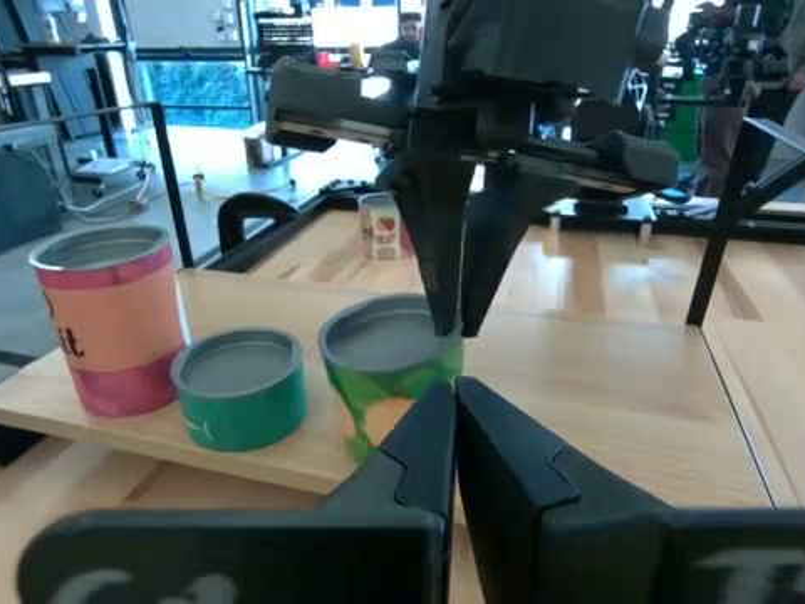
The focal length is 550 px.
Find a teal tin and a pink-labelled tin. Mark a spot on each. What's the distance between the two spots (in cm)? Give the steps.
Teal tin: pixel (245, 390), depth ≈ 25.0 cm
Pink-labelled tin: pixel (111, 319), depth ≈ 26.3 cm
Offset across the image ≈ 7.6 cm
Depth offset = 26.3 - 25.0 = 1.3 cm
Straight-line distance = sqrt(offset across the image^2 + depth offset^2) = sqrt(7.6^2 + 1.3^2) = 7.7 cm
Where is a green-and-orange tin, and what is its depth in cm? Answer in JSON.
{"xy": [386, 373], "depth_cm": 21.8}
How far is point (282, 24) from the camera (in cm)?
364.1
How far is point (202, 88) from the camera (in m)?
4.150
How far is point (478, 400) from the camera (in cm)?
9.3
